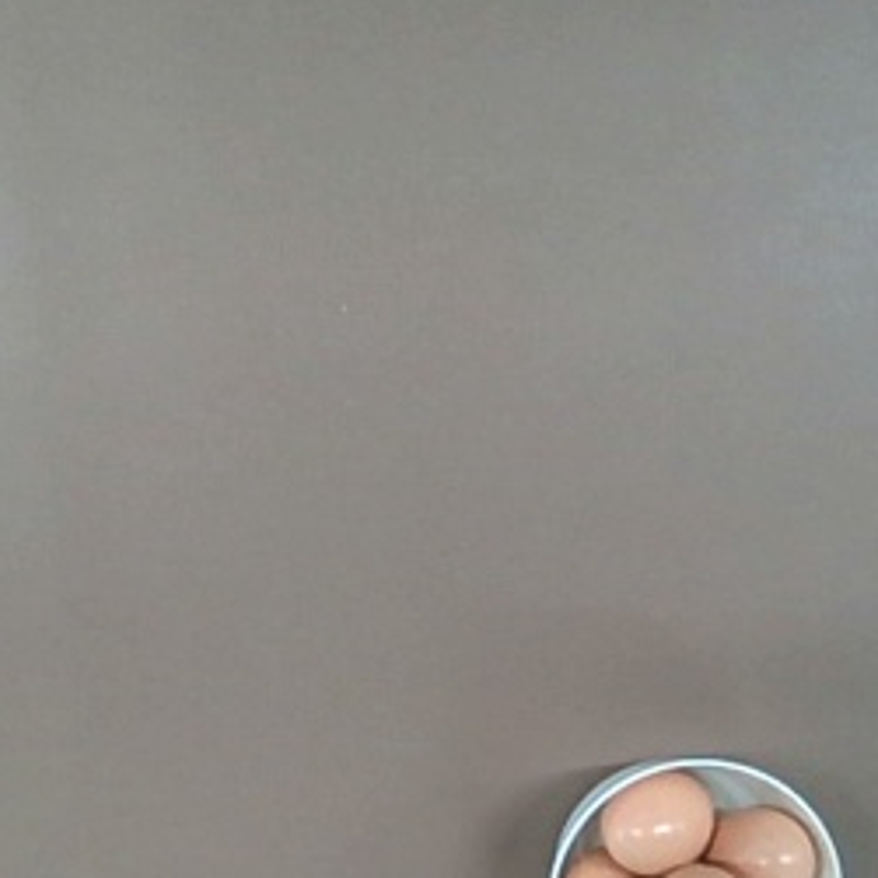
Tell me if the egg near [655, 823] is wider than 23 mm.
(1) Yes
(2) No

(1) Yes

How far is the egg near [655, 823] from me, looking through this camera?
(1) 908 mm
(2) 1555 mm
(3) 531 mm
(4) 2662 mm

(3) 531 mm

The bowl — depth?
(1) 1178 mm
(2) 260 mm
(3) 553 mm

(3) 553 mm

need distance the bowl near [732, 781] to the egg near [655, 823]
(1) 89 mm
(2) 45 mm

(2) 45 mm

